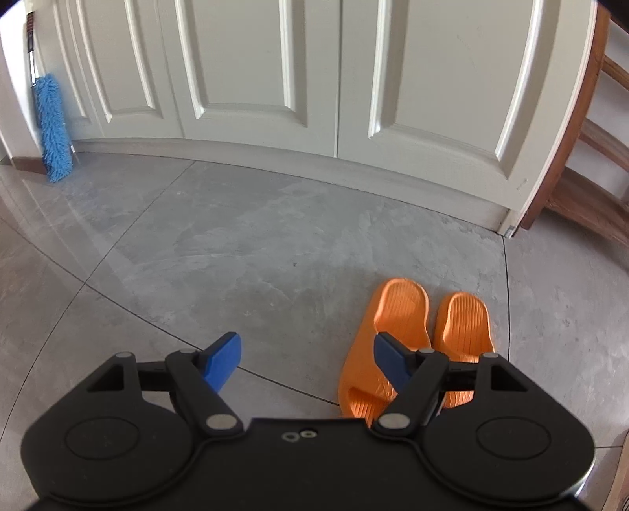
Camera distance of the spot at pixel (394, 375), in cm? 10.9 cm.
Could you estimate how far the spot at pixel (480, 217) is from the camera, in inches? 20.9 in.
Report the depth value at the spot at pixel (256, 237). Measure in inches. 20.6 in.
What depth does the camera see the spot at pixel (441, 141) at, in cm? 43.7 cm.
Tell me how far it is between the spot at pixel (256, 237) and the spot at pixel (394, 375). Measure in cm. 44.6 cm.
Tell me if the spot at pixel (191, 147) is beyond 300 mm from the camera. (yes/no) Yes.
